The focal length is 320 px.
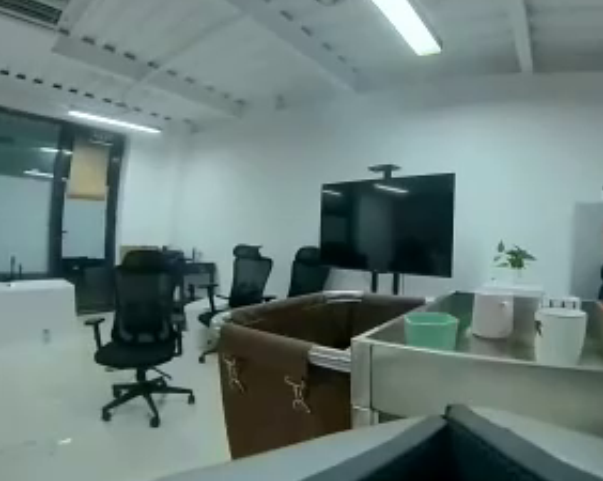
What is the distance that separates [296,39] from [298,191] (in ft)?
5.04

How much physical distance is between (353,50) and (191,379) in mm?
3152

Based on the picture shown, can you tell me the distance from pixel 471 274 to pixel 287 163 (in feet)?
7.73

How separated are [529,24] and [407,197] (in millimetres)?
1623

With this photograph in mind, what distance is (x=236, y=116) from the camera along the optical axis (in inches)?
170.96

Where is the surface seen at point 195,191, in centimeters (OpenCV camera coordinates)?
(-155.8, -70.4, 501.7)

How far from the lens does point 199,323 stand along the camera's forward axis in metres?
3.50

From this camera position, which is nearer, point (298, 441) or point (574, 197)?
point (298, 441)

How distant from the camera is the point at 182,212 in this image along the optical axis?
525.1cm

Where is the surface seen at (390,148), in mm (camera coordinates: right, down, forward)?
(763, -853, 2839)

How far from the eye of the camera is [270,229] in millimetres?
3856

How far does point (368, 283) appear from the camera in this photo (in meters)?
2.90

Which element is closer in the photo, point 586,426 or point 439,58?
point 586,426

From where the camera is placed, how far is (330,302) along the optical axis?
0.81m

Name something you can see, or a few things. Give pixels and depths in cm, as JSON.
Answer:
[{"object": "green cup", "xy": [433, 330], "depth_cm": 35.9}]

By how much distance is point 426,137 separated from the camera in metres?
2.59

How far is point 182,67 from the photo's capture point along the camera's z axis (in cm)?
348.5

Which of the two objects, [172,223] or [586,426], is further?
[172,223]
